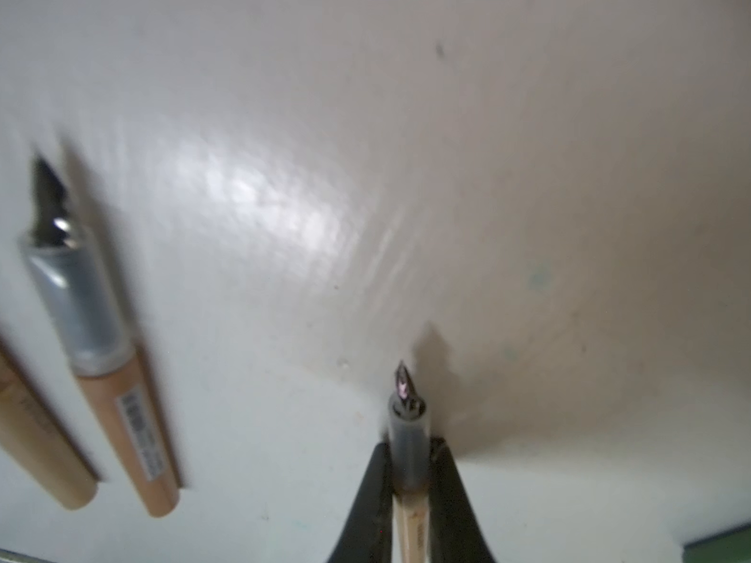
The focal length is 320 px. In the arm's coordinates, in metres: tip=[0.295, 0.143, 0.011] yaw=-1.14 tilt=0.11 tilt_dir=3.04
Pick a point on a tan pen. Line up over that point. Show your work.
Tan pen: pixel (56, 245)
Going straight down, the gripper lands at: (406, 459)
Offset right in the picture ≈ -0.064 m
Offset up in the picture ≈ 0.067 m
Picture right, in the arm's axes = (cos(yaw), sin(yaw)) = (cos(-1.14), sin(-1.14)) = (0.418, -0.909)
Picture up, in the arm's axes = (-sin(yaw), cos(yaw)) = (0.909, 0.418)
Move = offset right · picture right + offset up · picture up = -0.064 · (0.418, -0.909) + 0.067 · (0.909, 0.418) = (0.034, 0.086) m
New position = tip + move = (0.295, 0.143) + (0.034, 0.086) = (0.329, 0.229) m
Length of the move = √(0.034² + 0.086²) = 0.092 m
Lined up already (within 0.02 m)? 0.092 ≥ 0.02, so no
